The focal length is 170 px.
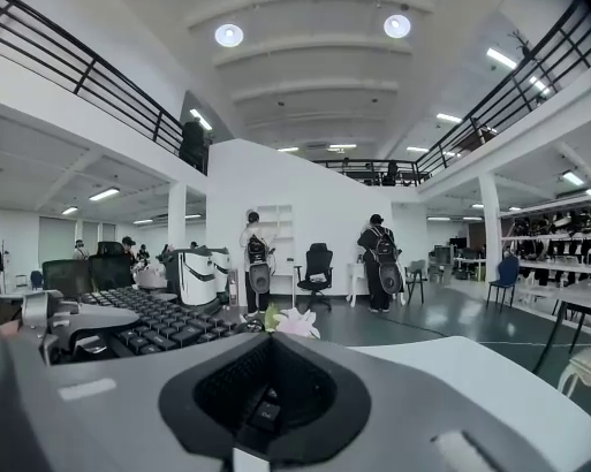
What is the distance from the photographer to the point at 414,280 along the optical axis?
271.7 cm

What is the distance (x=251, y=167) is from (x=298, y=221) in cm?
154.4

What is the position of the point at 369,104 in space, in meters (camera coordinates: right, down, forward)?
(2.521, -4.327, 4.892)

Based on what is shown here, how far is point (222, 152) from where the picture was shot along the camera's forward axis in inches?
141.40

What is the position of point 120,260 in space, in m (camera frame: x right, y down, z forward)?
(-1.870, 0.244, 1.310)

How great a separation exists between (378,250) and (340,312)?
112.9cm

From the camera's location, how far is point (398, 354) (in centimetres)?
43.4

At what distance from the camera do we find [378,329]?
76.77 inches

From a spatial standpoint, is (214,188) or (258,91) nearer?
(214,188)

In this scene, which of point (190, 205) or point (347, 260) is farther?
point (190, 205)

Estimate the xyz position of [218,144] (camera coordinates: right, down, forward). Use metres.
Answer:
(-1.766, -2.206, 3.623)

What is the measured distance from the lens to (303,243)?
328.9 centimetres

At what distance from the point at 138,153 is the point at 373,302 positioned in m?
4.211

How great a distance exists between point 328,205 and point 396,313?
86.79 inches

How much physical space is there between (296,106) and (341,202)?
4210 mm

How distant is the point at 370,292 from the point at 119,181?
205.84 inches

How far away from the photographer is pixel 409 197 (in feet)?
14.345

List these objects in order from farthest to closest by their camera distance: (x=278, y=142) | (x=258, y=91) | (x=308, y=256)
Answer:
(x=278, y=142) → (x=258, y=91) → (x=308, y=256)

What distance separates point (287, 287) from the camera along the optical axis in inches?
128.77

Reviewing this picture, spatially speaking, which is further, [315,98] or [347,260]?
[315,98]

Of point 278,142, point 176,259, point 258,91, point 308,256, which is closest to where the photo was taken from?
point 176,259

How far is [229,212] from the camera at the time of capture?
11.302 ft

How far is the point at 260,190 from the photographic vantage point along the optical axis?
3.426 meters
